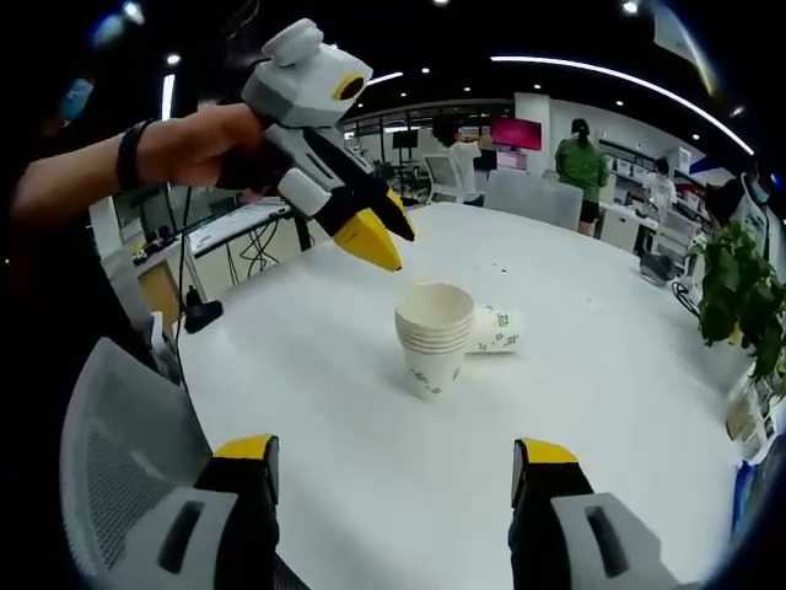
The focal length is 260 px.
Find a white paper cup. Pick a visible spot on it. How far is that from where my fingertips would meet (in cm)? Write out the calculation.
Where the fingertips would meet: pixel (414, 421), depth ≈ 12.8 cm
White paper cup: pixel (498, 328), depth ≈ 30.1 cm
Ahead = object depth - fingertip depth = 30.1 - 12.8 = 17.3 cm
Right of the fingertips ≈ 11.8 cm
Down from the fingertips ≈ -3.9 cm
Distance = √(ahead² + right² + down²) = √(17.3² + 11.8² + (-3.9)²) = 21.3 cm
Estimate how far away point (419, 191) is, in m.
4.438
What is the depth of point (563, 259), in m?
0.591
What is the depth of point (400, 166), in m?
4.593
